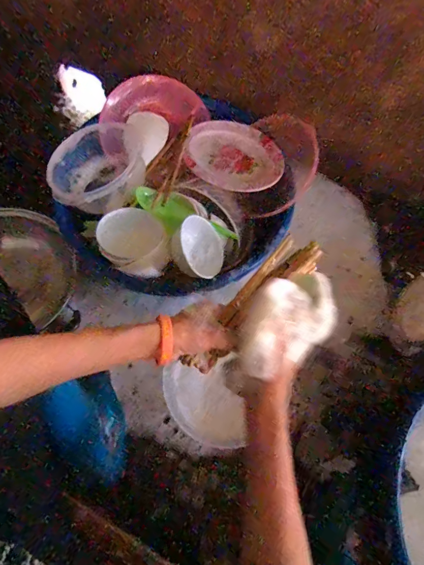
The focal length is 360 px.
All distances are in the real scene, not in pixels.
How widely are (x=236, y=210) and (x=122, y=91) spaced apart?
0.321m

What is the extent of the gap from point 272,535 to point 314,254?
34.3cm

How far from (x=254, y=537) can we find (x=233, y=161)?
605 mm

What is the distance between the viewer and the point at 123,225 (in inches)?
24.34

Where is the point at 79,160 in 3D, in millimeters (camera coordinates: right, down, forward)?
(-253, -231, 688)

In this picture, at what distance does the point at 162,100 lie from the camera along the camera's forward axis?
0.729 metres

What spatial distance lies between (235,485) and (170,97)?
0.693 metres

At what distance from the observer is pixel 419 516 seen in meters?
0.557

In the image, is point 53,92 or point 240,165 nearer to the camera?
point 240,165

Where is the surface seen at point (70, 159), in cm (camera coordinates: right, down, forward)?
(-26.4, -23.1, 67.9)

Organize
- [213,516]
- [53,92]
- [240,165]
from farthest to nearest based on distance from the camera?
[53,92] → [240,165] → [213,516]

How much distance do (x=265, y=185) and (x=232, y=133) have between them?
5.62 inches

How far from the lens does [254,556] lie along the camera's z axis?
0.337m

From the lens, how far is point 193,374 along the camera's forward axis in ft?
2.130

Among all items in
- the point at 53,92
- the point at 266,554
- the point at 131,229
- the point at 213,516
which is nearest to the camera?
the point at 266,554

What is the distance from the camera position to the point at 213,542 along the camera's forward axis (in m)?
0.354

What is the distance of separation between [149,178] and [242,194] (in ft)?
0.593

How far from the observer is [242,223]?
679 mm

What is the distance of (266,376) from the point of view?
41.8cm

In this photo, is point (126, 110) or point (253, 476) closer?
point (253, 476)

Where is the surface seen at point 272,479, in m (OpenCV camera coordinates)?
(0.063, 0.205, 0.377)

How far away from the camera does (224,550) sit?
13.65 inches

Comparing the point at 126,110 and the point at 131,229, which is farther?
the point at 126,110
